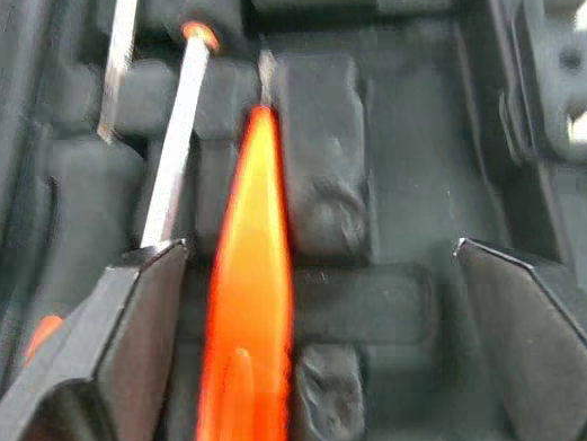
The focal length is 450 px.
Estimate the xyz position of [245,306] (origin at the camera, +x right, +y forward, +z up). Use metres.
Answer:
(-0.010, 0.092, -0.018)

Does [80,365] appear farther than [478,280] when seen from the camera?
No

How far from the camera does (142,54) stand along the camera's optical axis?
12.6 centimetres

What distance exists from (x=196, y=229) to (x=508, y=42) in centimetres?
8.8

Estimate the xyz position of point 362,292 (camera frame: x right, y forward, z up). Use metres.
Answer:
(0.016, 0.102, -0.017)

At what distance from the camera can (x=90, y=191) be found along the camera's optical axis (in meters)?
0.107

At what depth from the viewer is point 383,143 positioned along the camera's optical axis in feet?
0.403

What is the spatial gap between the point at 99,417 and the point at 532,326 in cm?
7.0

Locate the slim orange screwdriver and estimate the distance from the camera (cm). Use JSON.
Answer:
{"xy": [248, 297], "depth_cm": 9.3}

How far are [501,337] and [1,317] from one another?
0.354 feet

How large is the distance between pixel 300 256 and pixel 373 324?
0.022m

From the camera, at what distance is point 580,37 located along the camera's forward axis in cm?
10.6

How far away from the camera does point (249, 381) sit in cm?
8.7

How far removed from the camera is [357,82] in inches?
4.51

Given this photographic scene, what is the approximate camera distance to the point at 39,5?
12.3 cm

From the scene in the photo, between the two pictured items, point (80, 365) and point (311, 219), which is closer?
point (80, 365)

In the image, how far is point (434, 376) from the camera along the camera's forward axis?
3.99 inches
